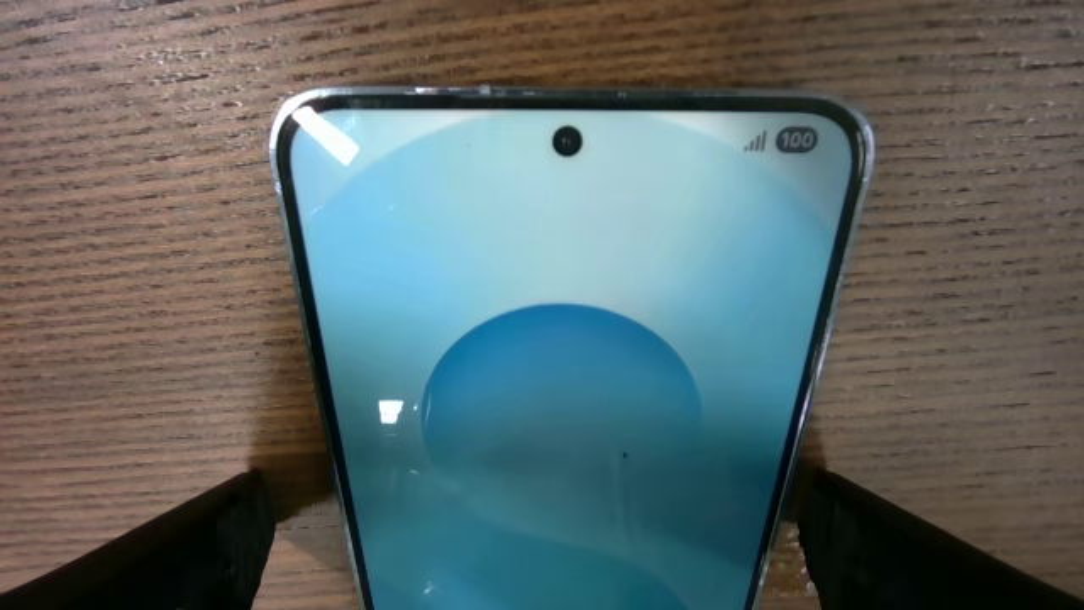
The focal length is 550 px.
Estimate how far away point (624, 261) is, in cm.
7.5
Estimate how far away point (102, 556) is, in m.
0.064
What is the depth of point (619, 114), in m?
0.067
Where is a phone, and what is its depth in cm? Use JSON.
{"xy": [569, 246], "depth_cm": 7.4}
